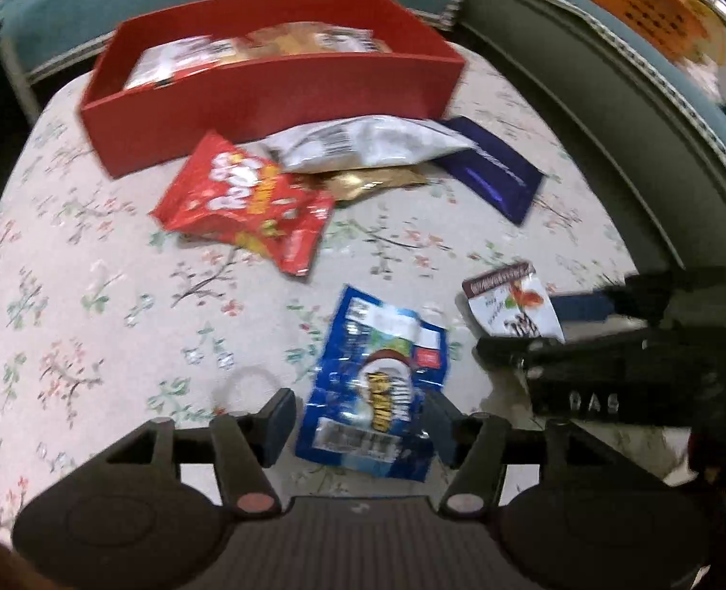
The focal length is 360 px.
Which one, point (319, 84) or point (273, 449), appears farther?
point (319, 84)

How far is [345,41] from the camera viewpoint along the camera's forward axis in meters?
0.248

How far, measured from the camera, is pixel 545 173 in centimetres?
29.8

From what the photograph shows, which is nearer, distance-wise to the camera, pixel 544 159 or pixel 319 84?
pixel 319 84

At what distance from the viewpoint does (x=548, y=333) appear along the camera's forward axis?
19.9 cm

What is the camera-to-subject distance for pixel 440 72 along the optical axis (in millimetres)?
235

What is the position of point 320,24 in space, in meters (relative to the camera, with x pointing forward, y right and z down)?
(0.279, -0.041, -0.272)

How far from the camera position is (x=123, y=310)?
17.7 cm

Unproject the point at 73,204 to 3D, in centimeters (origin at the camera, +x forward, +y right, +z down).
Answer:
(20.0, -22.0, -7.3)

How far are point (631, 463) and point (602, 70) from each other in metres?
0.493

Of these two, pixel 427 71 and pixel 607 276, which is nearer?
pixel 427 71

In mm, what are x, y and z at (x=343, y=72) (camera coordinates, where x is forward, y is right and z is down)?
(214, -13, -156)

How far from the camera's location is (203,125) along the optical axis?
212 mm

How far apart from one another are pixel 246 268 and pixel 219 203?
4.3 cm

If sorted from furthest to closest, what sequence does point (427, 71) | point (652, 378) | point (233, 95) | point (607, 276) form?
point (607, 276), point (427, 71), point (233, 95), point (652, 378)

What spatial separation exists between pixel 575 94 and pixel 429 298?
417 mm

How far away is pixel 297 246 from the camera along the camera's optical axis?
0.656 feet

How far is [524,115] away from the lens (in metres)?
0.345

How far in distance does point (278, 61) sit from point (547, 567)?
25.8cm

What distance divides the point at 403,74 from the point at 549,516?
0.273 meters

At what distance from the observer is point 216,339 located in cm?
18.2

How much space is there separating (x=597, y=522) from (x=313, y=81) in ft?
0.868

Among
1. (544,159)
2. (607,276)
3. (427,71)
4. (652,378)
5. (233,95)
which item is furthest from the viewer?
(544,159)
